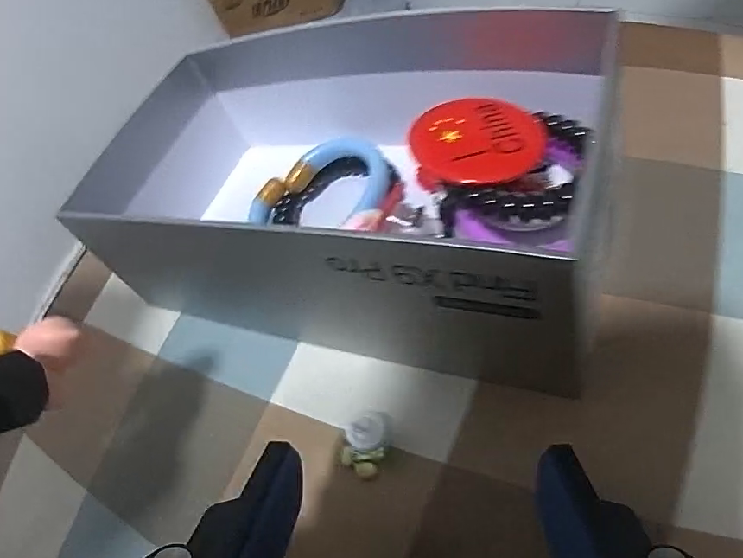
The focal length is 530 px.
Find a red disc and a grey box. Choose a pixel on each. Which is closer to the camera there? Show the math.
Red disc: pixel (467, 138), depth ≈ 15.2 cm
Grey box: pixel (501, 314), depth ≈ 11.4 cm
Comparison: 11.4 < 15.2
Answer: grey box
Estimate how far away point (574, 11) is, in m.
0.13
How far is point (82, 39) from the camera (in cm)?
75.5
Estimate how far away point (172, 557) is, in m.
0.07
